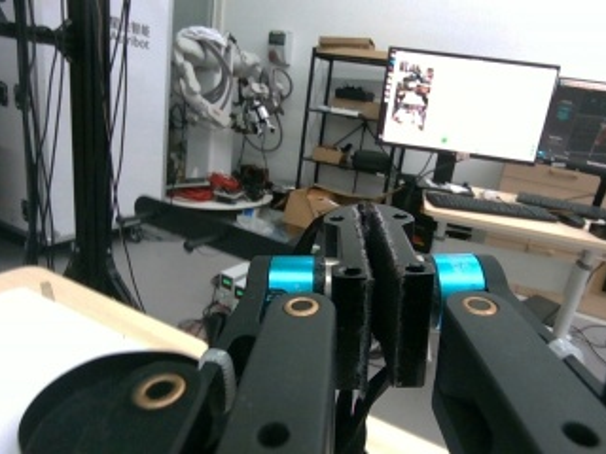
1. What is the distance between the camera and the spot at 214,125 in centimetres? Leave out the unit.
280.6
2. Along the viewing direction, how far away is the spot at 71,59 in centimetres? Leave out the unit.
119.5
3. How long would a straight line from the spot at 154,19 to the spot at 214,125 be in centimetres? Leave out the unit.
79.3
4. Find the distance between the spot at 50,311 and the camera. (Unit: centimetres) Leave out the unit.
51.8
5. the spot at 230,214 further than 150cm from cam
yes
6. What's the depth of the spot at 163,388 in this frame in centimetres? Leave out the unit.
5.2
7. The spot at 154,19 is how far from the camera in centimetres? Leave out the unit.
212.8
